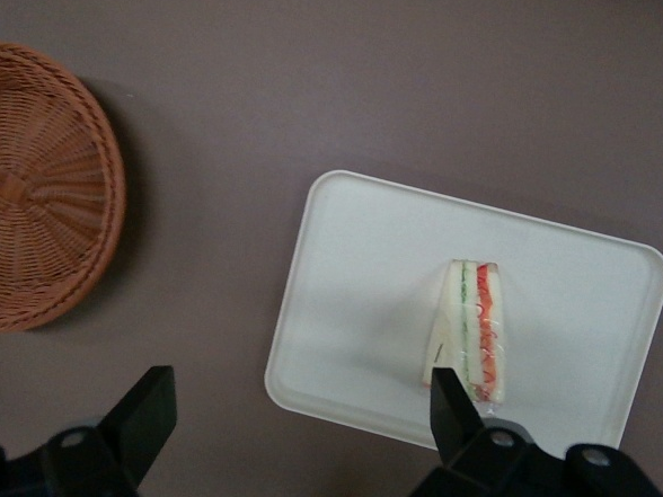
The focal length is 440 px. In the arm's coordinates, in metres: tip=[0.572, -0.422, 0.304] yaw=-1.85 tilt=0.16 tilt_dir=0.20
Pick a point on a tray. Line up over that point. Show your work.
Tray: at (359, 283)
Where the gripper would land: (346, 274)
Gap right in the picture: about 0.013 m
Gap up in the picture: about -0.009 m
Picture right, in the arm's axes = (cos(yaw), sin(yaw)) = (cos(-1.85), sin(-1.85)) = (-0.276, -0.961)
Picture up, in the arm's axes = (-sin(yaw), cos(yaw)) = (0.961, -0.276)
Move = gap right * picture right + gap up * picture up = 0.013 * (-0.276, -0.961) + (-0.009) * (0.961, -0.276) = (-0.012, -0.010) m
Goal = tip + move = (0.572, -0.422) + (-0.012, -0.010) = (0.560, -0.432) m
Distance to move = sqrt((-0.012)^2 + (-0.010)^2) = 0.016 m
Already lined up (within 0.02 m)? 0.016 < 0.02, so yes
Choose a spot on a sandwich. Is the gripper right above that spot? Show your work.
Sandwich: at (471, 321)
Where the gripper would land: (346, 274)
Gap right in the picture: about 0.122 m
Gap up in the picture: about -0.042 m
Picture right, in the arm's axes = (cos(yaw), sin(yaw)) = (cos(-1.85), sin(-1.85)) = (-0.276, -0.961)
Picture up, in the arm's axes = (-sin(yaw), cos(yaw)) = (0.961, -0.276)
Move = gap right * picture right + gap up * picture up = 0.122 * (-0.276, -0.961) + (-0.042) * (0.961, -0.276) = (-0.074, -0.106) m
Goal = tip + move = (0.572, -0.422) + (-0.074, -0.106) = (0.498, -0.528) m
Distance to move = sqrt((-0.074)^2 + (-0.106)^2) = 0.129 m
Lined up (within 0.02 m)? 0.129 >= 0.02, so no
